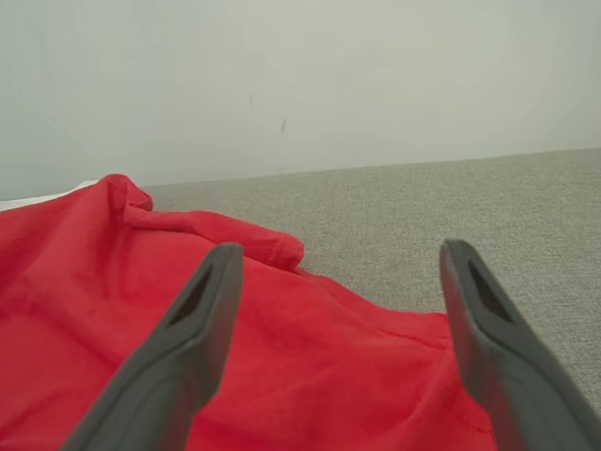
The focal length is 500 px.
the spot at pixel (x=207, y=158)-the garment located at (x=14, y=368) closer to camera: the garment located at (x=14, y=368)
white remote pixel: white remote not visible
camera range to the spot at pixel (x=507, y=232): 12.5 inches
